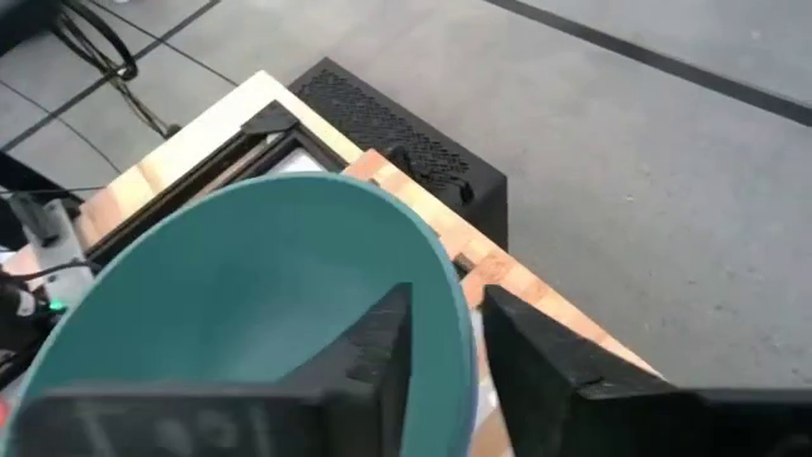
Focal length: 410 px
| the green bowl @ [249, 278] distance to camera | 17cm. |
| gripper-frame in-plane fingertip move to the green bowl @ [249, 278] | 8cm to the left, then 2cm down. |
